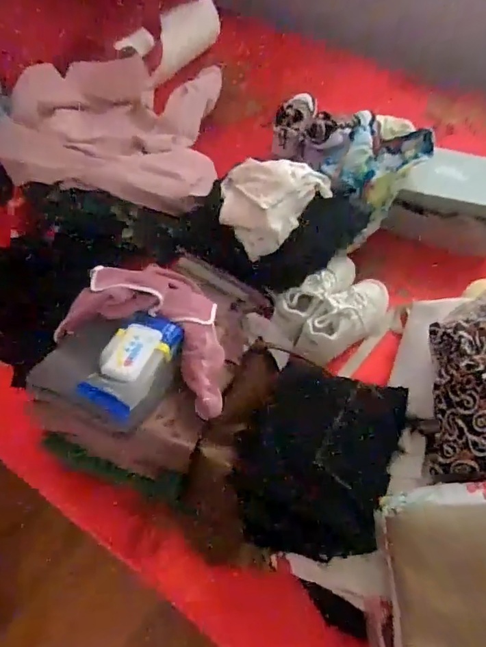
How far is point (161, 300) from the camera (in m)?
0.782
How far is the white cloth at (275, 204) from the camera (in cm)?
100.2
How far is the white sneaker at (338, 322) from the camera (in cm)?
105.5
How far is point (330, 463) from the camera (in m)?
0.800
